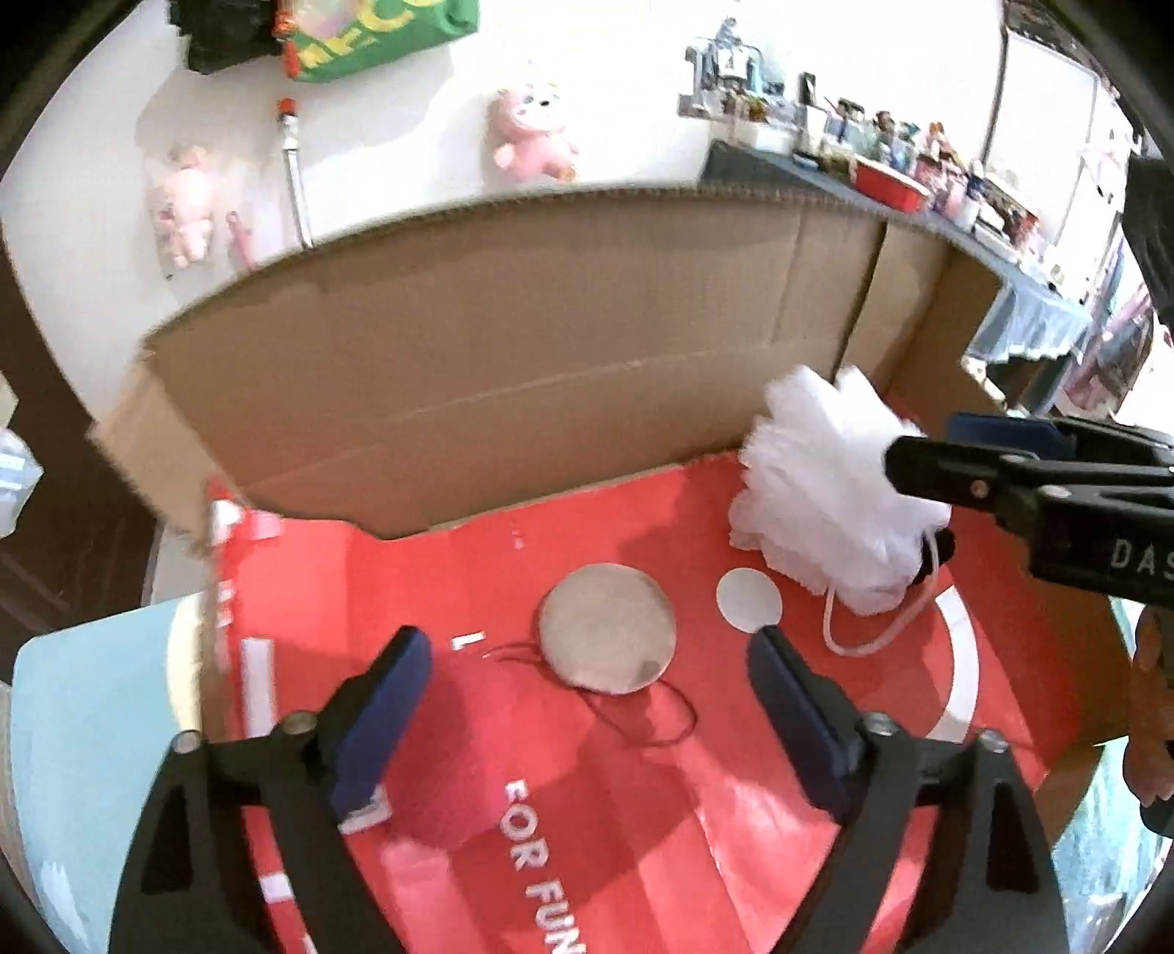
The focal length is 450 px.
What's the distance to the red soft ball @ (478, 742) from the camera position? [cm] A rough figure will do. 15
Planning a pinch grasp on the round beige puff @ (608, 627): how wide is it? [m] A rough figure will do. 0.06
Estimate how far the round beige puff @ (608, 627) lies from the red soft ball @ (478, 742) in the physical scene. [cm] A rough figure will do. 7
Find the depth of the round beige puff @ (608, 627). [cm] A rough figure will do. 17
